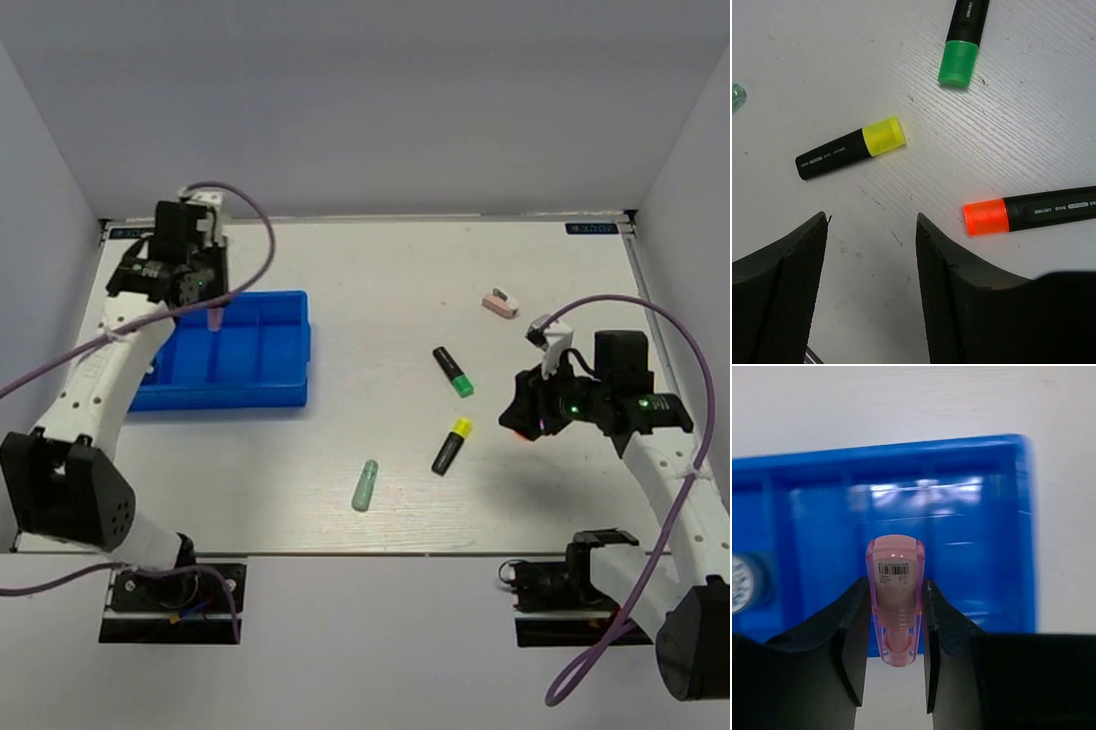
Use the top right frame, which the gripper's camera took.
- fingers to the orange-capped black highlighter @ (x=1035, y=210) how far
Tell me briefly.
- The Euclidean distance from the gripper fingertips to the orange-capped black highlighter @ (x=1035, y=210) is 14.4 cm.
